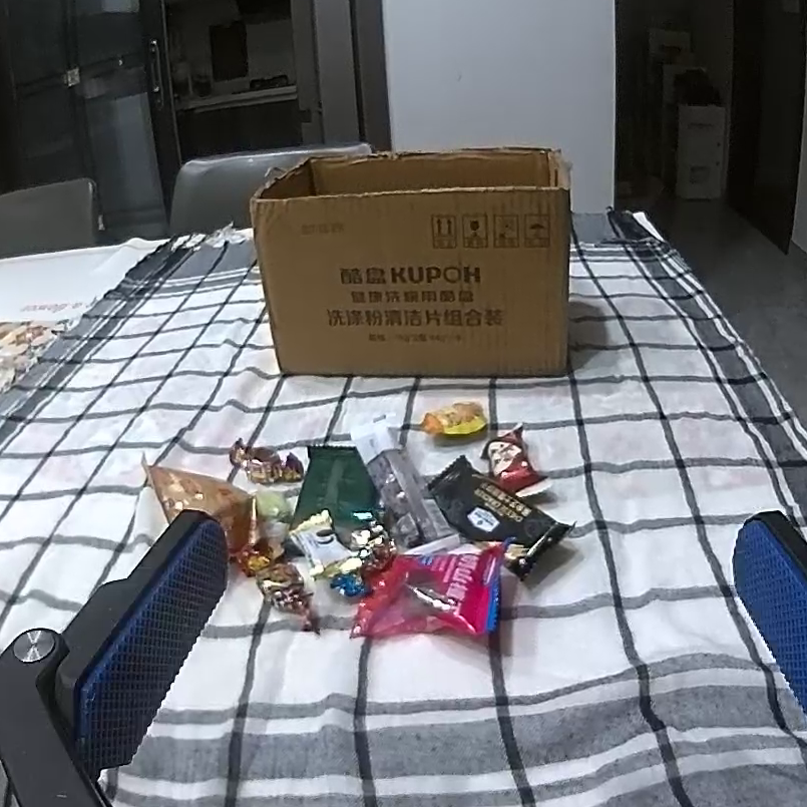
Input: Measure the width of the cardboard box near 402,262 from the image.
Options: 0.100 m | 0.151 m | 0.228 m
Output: 0.228 m
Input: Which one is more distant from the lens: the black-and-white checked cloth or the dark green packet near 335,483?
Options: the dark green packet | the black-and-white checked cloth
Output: the dark green packet
